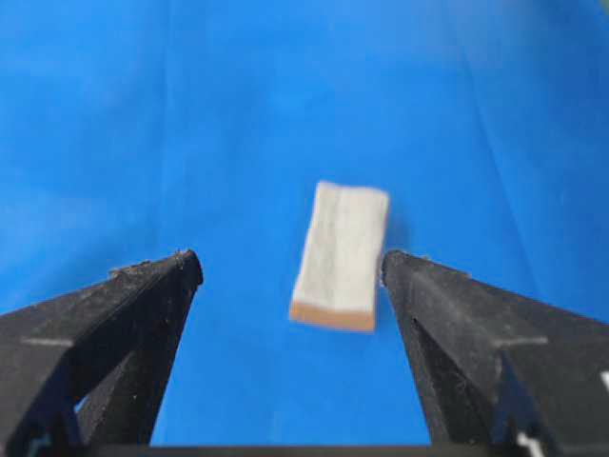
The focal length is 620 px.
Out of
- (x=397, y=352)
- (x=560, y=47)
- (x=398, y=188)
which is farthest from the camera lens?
(x=560, y=47)

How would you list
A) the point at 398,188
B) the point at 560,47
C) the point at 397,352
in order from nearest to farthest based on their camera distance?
1. the point at 397,352
2. the point at 398,188
3. the point at 560,47

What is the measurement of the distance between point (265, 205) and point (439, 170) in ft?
0.48

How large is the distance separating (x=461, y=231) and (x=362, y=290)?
10.4 centimetres

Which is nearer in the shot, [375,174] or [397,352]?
[397,352]

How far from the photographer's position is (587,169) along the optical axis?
1.651 feet

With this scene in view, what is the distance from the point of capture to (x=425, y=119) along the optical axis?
0.55 metres

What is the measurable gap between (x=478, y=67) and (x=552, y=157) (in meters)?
0.12

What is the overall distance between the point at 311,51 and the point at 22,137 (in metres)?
0.28

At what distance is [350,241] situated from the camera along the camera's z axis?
44.6 cm

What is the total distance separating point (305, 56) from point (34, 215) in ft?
0.95

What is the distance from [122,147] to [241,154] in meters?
0.10

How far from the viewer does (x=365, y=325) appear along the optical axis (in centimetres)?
41.3

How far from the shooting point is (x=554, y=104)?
0.55 meters

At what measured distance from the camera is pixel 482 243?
18.25 inches

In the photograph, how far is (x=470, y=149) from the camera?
52.2 centimetres

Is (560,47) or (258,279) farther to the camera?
(560,47)

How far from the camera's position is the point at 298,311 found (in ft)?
1.38

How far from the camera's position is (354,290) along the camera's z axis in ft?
1.37

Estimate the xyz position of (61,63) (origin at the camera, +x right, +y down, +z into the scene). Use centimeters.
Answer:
(-23.5, -17.1, 60.7)

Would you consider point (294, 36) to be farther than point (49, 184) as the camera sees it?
Yes

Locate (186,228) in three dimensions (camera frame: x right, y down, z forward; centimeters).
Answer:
(-8.9, -0.7, 48.1)

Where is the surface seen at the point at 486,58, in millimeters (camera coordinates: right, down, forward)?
(178, -171, 590)
